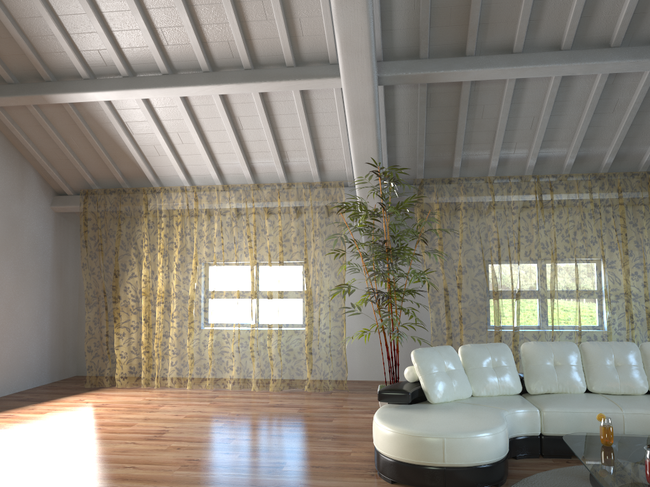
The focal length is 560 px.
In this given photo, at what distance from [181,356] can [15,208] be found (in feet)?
30.6

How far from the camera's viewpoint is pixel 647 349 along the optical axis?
15.2 ft

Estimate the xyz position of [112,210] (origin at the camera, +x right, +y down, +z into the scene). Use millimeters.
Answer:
(-6354, -994, 16795)

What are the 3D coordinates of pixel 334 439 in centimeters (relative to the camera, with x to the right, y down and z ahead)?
(8, 164, 472)

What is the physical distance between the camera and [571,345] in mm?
4716

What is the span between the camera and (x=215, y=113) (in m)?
6.22

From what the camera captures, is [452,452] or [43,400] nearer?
[452,452]

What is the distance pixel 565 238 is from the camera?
11.7 m

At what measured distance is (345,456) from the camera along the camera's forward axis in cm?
425

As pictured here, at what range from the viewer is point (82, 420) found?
17.9 feet

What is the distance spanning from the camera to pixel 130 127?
6.50m

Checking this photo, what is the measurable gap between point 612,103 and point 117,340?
22.6 meters

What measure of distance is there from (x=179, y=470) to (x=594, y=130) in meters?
5.32

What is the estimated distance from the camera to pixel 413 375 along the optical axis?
443cm

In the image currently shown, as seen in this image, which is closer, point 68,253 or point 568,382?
point 568,382

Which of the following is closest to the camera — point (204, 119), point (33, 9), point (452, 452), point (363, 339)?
point (452, 452)

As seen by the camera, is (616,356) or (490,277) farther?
(490,277)

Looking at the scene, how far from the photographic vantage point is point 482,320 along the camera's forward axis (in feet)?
39.3

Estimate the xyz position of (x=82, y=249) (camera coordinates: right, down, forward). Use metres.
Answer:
(-7.40, 0.18, 17.19)

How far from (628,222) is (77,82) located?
1051 centimetres

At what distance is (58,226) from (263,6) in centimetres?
459

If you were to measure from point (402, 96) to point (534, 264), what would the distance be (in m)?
7.23

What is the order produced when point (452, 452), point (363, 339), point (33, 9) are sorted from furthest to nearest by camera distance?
point (363, 339) → point (33, 9) → point (452, 452)
